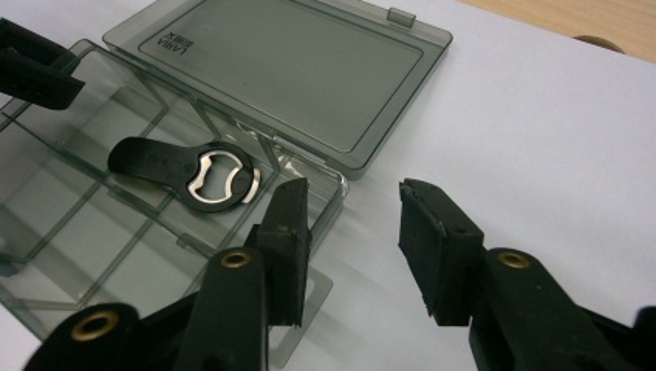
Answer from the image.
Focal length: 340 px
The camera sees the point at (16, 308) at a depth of 15 cm.
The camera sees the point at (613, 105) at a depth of 21 cm.
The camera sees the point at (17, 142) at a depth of 23 cm.
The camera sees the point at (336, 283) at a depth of 18 cm.
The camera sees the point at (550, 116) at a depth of 21 cm.
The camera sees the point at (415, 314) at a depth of 17 cm.
